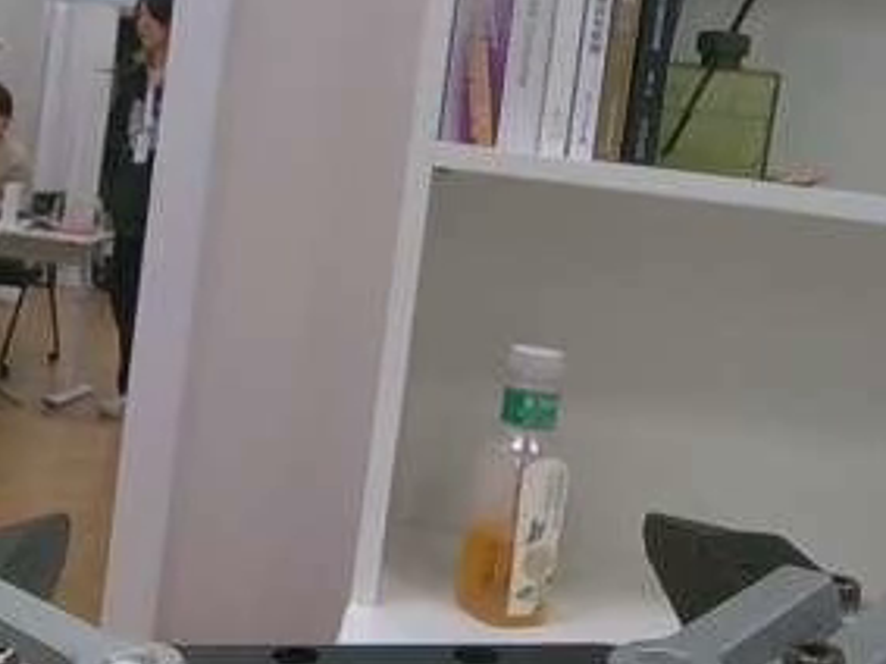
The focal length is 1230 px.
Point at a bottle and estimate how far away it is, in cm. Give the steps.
Position in the image: (511, 549)
Opposite edges: (473, 478), (565, 493)
Span in the image = sqrt((565 - 473)^2 + (493 - 478)^2) = 93 px
True span ≈ 6.8 cm
Depth = focal length * true span / span in the image = 1230 * 6.8 / 93 = 89.9 cm
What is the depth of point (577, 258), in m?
1.101
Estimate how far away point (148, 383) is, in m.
1.158
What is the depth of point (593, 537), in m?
1.112
